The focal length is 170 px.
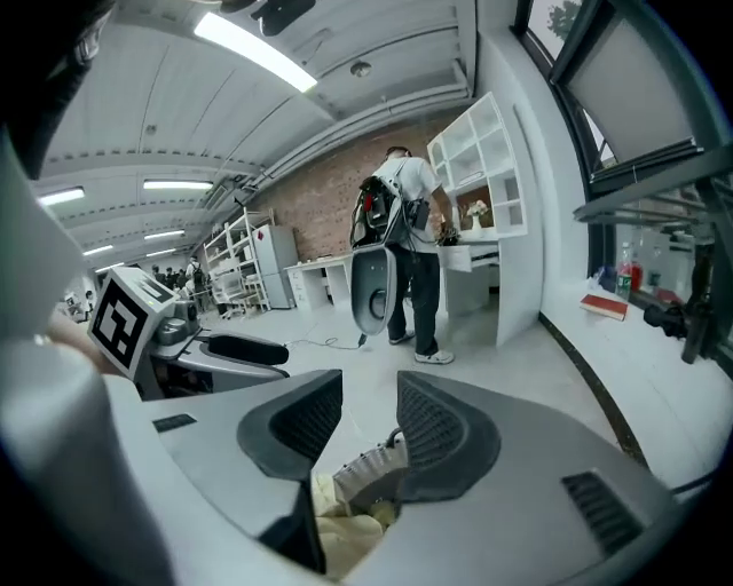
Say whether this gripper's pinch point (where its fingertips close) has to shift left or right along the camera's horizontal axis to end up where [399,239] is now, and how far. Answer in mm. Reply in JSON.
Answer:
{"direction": "right", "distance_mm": 166}

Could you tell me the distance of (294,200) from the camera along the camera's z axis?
9.469 ft

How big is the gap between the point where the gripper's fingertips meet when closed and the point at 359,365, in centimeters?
117.2

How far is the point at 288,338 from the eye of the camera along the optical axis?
1.783 meters

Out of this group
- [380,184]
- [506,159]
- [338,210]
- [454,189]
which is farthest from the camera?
[338,210]

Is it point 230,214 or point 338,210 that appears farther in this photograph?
point 230,214

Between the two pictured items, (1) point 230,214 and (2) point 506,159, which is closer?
(2) point 506,159

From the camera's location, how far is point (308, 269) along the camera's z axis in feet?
8.019

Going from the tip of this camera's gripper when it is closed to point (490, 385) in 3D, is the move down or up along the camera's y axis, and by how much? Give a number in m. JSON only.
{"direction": "down", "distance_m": 0.482}

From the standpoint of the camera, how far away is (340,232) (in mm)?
2697

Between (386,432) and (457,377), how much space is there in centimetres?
50.3

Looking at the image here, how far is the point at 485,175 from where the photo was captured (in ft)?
3.680

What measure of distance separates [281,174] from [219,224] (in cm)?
243.0

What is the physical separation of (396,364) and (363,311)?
46.9cm

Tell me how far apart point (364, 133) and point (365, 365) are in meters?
2.940

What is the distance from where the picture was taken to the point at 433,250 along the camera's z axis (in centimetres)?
86.9

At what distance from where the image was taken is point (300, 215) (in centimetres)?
292.3

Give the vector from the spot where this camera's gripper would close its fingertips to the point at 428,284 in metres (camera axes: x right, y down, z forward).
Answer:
(0.338, -0.058, 0.789)

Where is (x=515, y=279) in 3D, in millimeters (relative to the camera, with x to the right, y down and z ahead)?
(992, -36, 945)

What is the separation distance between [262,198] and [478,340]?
435.7 centimetres

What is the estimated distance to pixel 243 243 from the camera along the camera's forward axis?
2.924m

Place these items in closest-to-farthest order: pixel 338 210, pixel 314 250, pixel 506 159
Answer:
pixel 506 159
pixel 338 210
pixel 314 250

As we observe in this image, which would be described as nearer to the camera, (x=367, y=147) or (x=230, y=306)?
(x=367, y=147)

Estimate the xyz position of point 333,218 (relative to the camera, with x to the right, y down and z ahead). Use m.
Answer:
(-0.538, -1.094, 2.681)

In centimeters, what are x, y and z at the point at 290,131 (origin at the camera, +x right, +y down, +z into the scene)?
(-119.2, -240.4, 202.9)

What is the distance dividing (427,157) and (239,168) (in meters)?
3.193

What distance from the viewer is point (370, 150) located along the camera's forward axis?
2151 millimetres
